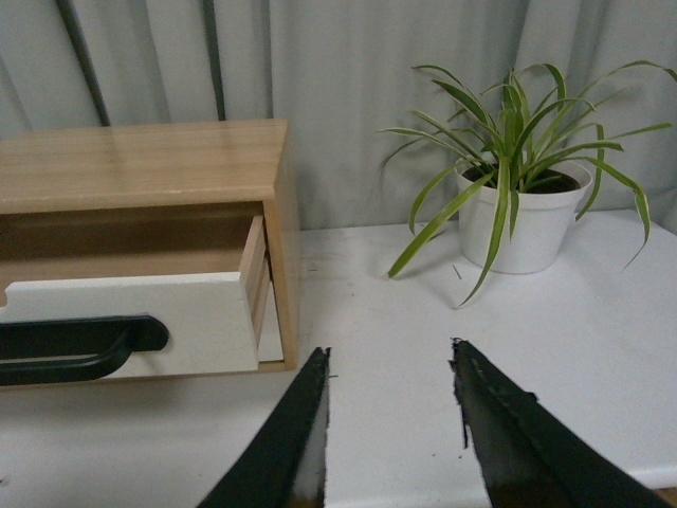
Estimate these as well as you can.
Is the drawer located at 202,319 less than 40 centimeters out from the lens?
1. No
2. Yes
2
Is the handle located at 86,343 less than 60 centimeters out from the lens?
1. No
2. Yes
2
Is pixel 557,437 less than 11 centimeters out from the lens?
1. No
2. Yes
2
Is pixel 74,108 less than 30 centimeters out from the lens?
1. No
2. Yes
1
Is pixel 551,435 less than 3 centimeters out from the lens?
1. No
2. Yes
1
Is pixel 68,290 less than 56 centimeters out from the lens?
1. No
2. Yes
2
